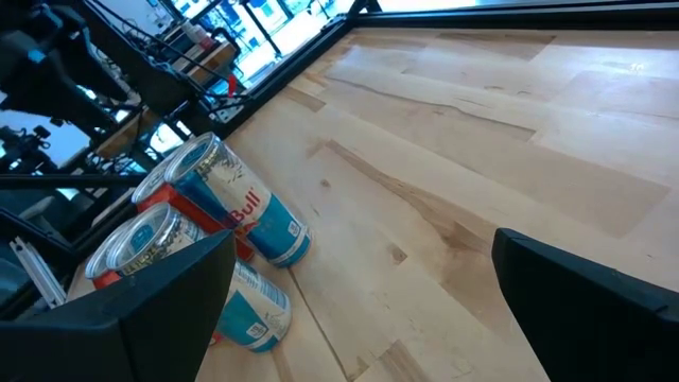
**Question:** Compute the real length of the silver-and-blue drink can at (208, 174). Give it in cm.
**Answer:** 14.1 centimetres

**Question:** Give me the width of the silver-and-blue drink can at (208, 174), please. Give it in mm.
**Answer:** 46 millimetres

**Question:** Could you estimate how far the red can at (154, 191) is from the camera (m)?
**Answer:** 0.274 metres

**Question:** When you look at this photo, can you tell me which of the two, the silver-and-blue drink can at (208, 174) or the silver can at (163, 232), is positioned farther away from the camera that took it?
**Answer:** the silver-and-blue drink can

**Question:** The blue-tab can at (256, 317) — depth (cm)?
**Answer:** 25.8 centimetres

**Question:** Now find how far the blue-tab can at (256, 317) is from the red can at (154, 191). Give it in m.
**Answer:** 0.128 metres

